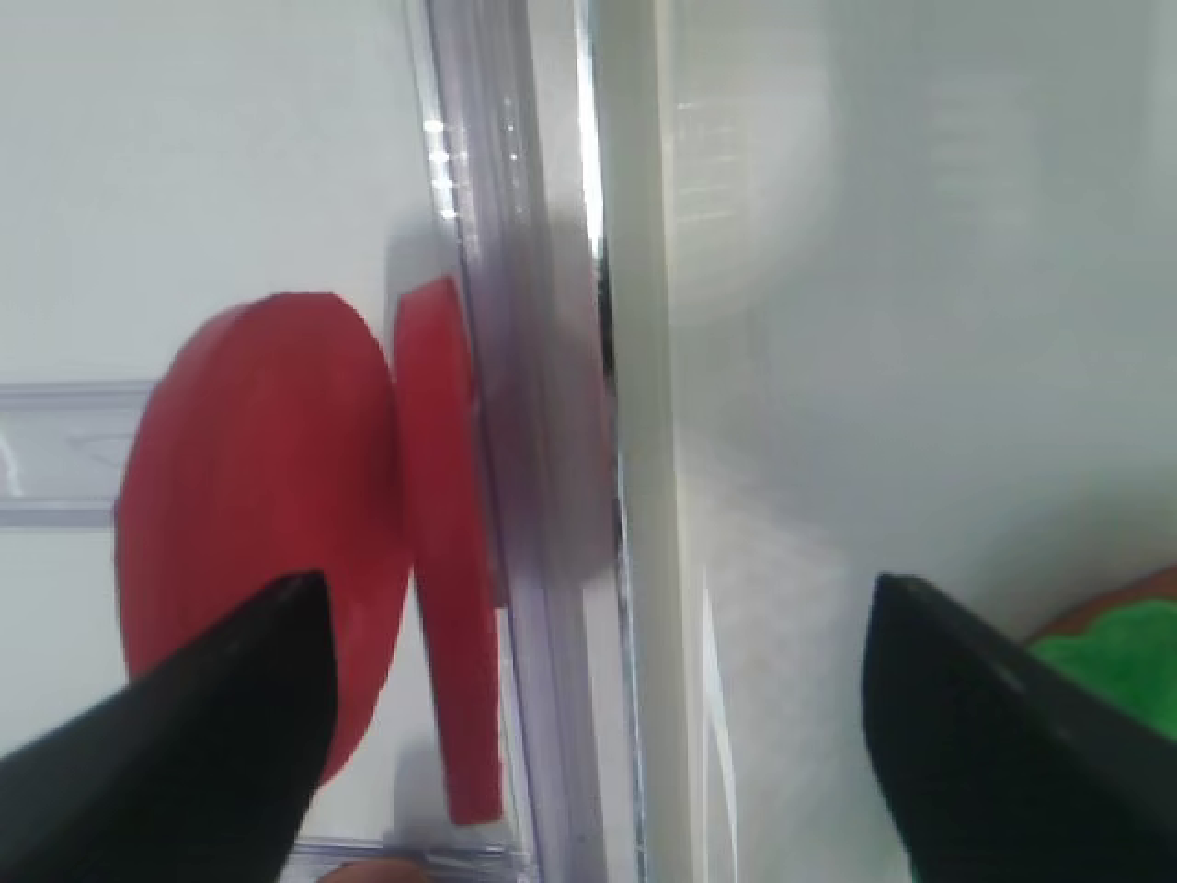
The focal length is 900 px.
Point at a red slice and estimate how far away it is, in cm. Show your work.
Pixel: (431, 354)
Opposite edges: (425, 287), (474, 824)
Size in the image = √((474 - 425)² + (824 - 287)²) = 539 px
Actual size ≈ 7.7 cm
Depth = focal length · actual size / size in the image = 900 · 7.7 / 539 = 12.9 cm
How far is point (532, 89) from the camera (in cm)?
16.5
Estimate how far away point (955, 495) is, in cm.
17.9
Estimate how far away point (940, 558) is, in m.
0.184
